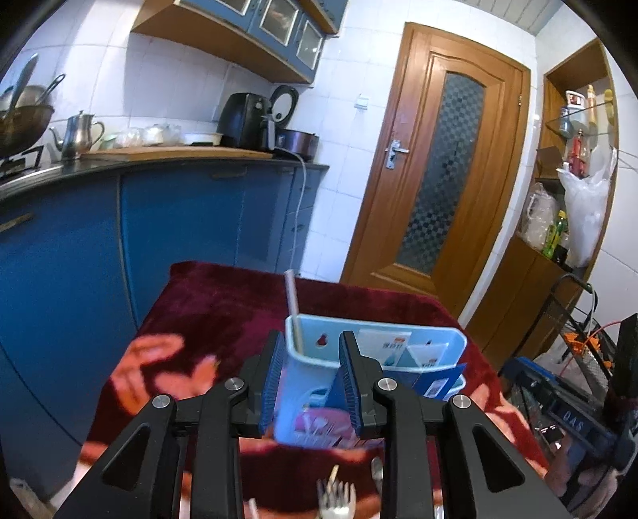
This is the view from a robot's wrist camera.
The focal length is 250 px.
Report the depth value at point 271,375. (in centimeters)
8.8 centimeters

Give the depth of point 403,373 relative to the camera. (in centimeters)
16.0 centimeters

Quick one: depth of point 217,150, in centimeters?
60.0 centimeters

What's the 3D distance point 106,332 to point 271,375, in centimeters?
61.0 centimeters

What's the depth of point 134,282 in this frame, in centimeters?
49.2 centimeters

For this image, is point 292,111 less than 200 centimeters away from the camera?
Yep

